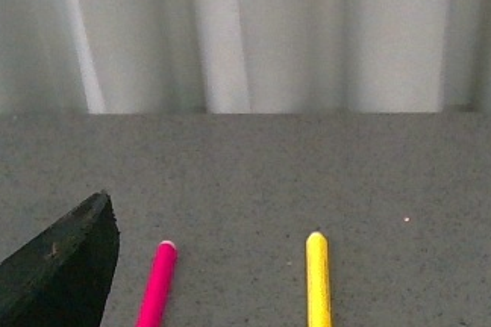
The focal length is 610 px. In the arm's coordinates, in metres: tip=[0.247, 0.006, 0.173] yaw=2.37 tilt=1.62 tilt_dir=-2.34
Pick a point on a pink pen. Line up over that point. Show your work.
Pink pen: pixel (161, 273)
Going straight down, the gripper lands: below the image
Gap right in the image ≈ -0.121 m
Gap up in the image ≈ 0.248 m
Image right, in the arm's axes = (cos(yaw), sin(yaw)) = (cos(2.37), sin(2.37)) = (-0.717, 0.697)
Image up, in the arm's axes = (-sin(yaw), cos(yaw)) = (-0.697, -0.717)
Move = gap right × image right + gap up × image up = -0.121 × (-0.717, 0.697) + 0.248 × (-0.697, -0.717) = (-0.086, -0.262) m
Goal = tip + move = (0.247, 0.006) + (-0.086, -0.262) = (0.161, -0.256) m
Length of the move = √((-0.086)² + (-0.262)²) = 0.276 m
Lined up before moving (within 0.02 m)? 0.276 ≥ 0.02, so no
